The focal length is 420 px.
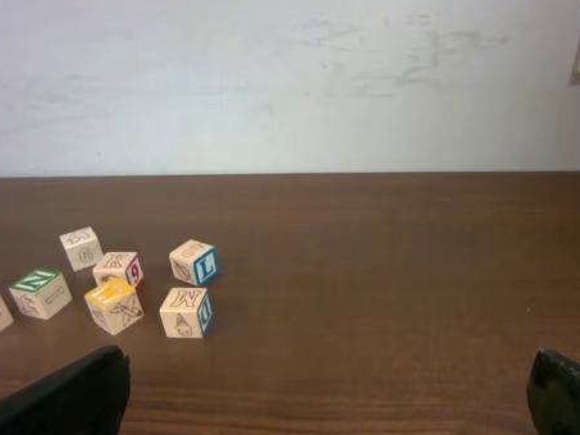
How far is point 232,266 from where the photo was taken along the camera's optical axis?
43.7 cm

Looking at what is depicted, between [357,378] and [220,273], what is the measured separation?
0.184 meters

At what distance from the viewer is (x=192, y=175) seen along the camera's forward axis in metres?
0.657

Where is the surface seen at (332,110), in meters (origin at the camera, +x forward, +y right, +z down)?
(0.596, 0.062, -0.154)

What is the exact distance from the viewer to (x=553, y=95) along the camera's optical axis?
55.0 centimetres

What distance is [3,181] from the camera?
0.674 metres

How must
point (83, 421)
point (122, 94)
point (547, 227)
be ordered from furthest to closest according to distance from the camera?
point (122, 94)
point (547, 227)
point (83, 421)

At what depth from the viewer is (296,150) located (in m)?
0.633

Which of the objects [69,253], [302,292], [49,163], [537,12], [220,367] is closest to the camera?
[220,367]

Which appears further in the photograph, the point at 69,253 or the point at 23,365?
the point at 69,253

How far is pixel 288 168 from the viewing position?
649mm

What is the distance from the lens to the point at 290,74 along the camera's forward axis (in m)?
0.578

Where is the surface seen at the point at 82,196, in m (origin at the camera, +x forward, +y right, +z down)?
(0.611, -0.290, -0.030)

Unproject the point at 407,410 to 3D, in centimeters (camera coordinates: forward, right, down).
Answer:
(27.6, 8.1, 13.2)

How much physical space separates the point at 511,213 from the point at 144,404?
1.496ft

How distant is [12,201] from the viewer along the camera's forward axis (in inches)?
23.75

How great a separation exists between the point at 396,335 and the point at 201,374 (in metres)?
0.156

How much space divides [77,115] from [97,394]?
646mm

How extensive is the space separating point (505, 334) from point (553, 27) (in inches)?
16.66

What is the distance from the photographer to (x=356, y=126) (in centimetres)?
60.3

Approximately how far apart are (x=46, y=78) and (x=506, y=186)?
67.4 centimetres

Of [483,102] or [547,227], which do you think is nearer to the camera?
[547,227]

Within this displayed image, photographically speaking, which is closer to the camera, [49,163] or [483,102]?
[483,102]
